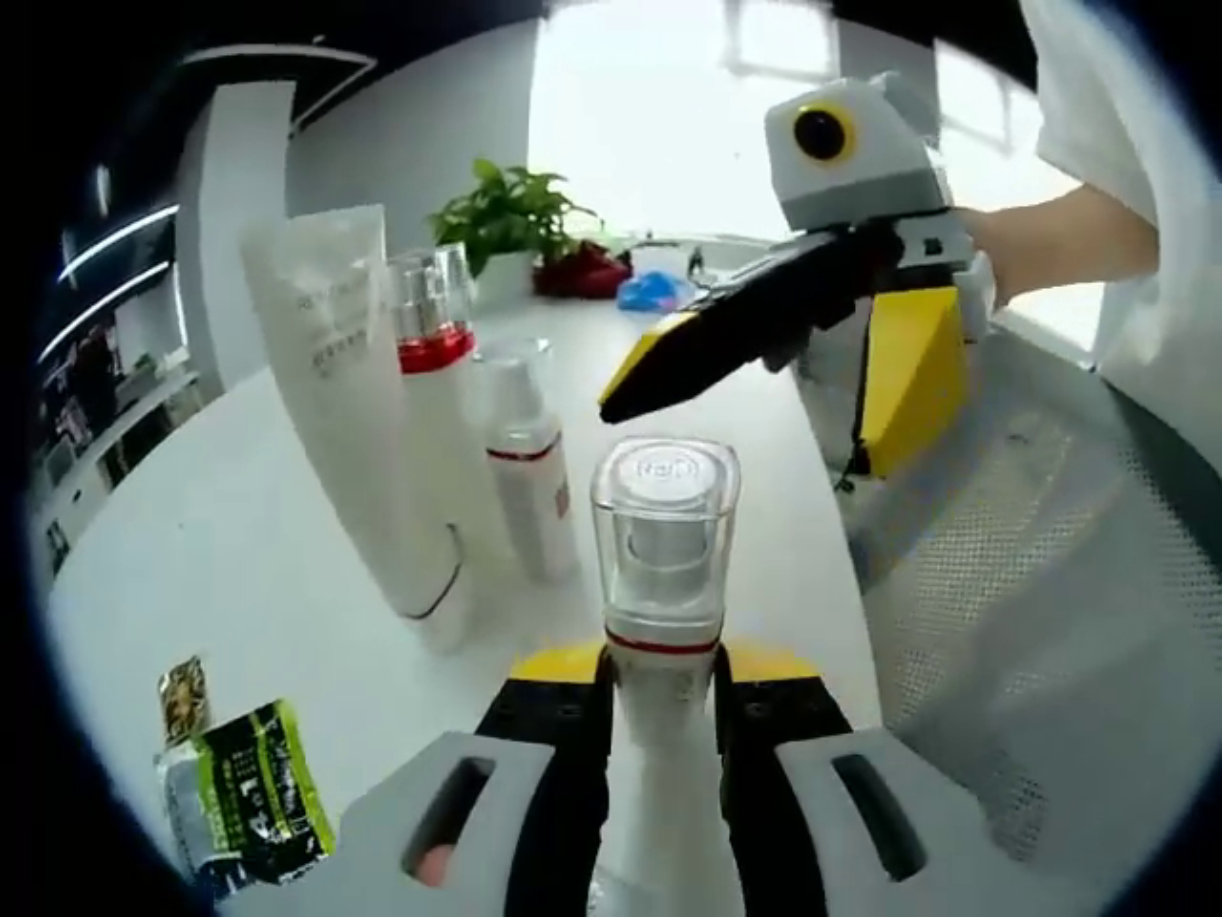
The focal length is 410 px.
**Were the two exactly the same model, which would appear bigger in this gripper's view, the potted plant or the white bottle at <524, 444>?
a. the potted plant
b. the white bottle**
b.

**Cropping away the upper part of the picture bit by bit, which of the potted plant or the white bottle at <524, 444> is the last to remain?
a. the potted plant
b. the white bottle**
b.

